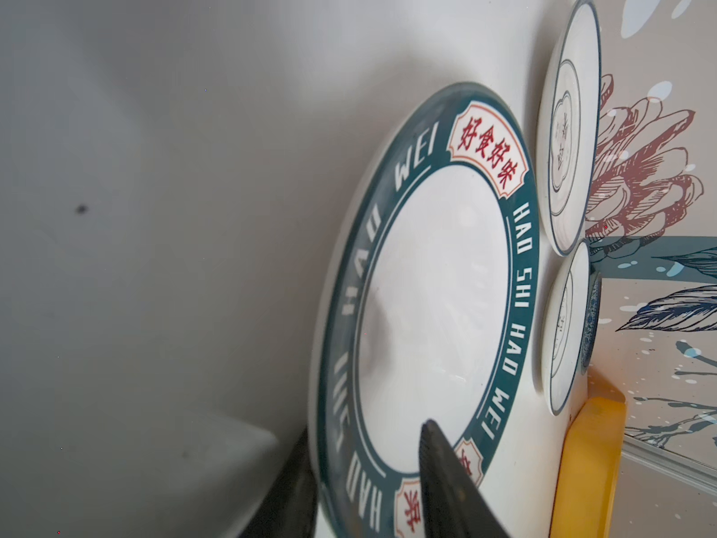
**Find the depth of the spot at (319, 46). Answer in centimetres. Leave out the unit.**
7.6

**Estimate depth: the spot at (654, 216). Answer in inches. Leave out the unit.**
15.0

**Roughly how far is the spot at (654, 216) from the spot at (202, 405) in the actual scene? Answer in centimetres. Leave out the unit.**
53.4

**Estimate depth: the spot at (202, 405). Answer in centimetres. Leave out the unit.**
7.0

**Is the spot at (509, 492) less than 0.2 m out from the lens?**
no

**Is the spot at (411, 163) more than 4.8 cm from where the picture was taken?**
yes

